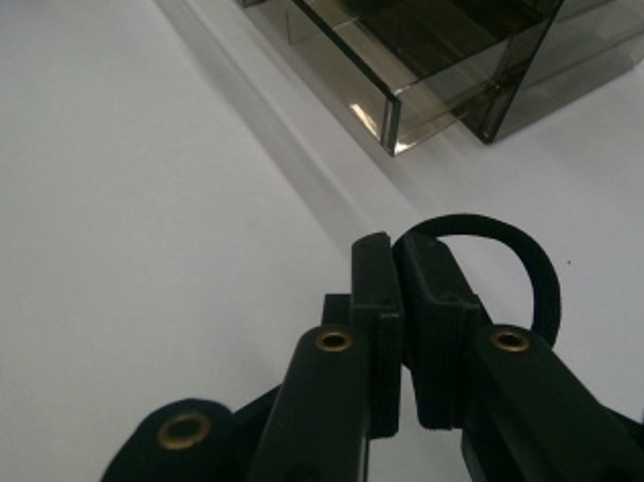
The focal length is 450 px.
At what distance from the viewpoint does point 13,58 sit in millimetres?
244

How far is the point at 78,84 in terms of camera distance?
236 millimetres

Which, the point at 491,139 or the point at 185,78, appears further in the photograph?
the point at 185,78

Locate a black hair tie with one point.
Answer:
[528, 264]

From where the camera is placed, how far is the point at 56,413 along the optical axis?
15.6 centimetres

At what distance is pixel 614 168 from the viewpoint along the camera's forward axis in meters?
0.22

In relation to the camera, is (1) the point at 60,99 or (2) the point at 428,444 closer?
(2) the point at 428,444

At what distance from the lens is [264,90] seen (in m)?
0.24

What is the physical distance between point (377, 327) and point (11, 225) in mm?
183

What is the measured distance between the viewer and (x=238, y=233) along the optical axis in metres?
0.19

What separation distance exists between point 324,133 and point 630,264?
15.7 centimetres

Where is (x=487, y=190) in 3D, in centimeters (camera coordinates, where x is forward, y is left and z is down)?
(20.9, -8.0, -2.4)

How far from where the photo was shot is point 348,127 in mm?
227

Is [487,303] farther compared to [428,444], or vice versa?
[487,303]

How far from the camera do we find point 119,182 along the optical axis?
0.673 ft

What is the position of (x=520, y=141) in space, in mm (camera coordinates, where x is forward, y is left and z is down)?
(227, -105, -53)

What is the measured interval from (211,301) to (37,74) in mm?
161

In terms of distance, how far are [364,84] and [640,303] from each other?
15.0 cm
